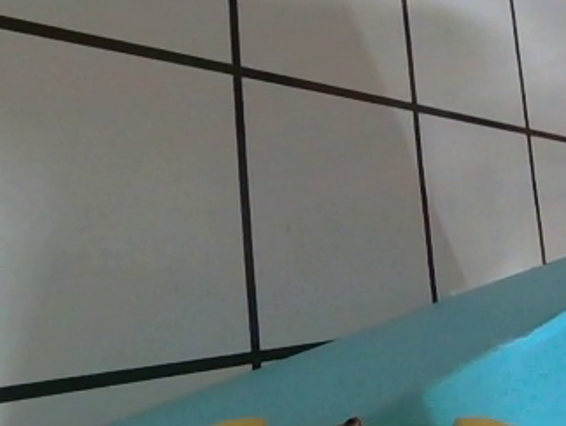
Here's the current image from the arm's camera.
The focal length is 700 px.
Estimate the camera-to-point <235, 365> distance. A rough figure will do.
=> Roughly 23 centimeters.
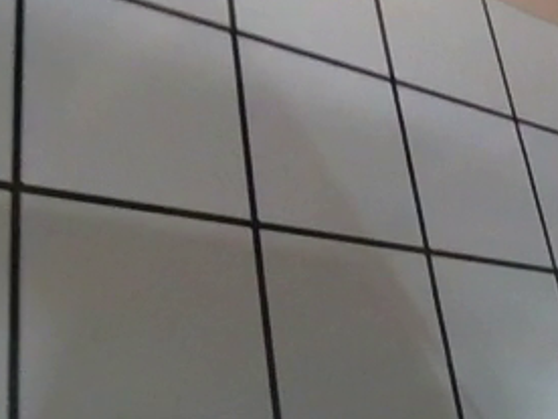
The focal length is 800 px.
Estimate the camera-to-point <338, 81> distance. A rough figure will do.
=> Roughly 41 centimeters.
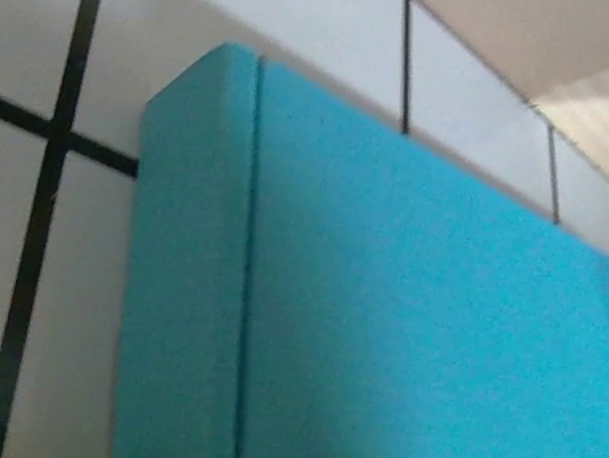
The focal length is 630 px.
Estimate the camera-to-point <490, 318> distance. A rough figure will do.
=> Roughly 14 centimeters.
